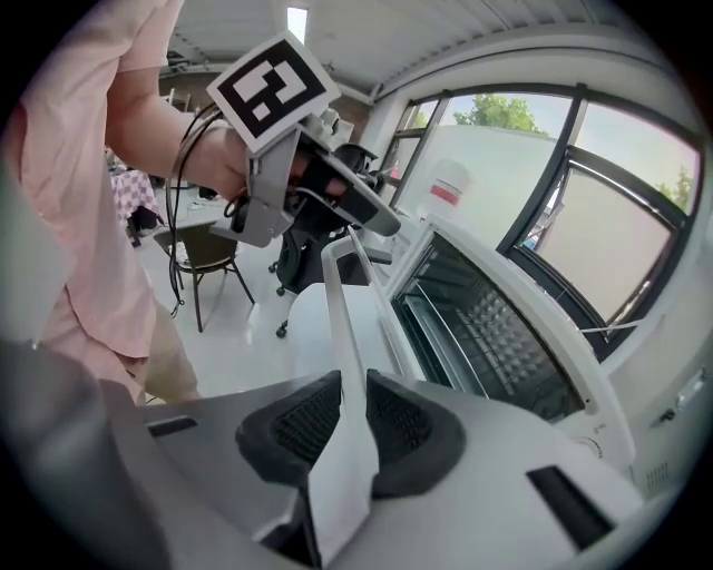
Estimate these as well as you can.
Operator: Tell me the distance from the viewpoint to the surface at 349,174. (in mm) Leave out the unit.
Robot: 110
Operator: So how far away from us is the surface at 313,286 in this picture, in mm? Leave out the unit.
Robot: 423
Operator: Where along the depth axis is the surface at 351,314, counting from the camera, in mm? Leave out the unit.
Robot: 404
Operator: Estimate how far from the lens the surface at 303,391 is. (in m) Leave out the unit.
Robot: 0.077
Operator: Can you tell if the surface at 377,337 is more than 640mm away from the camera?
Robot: nope
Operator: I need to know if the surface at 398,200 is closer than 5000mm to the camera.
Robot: yep
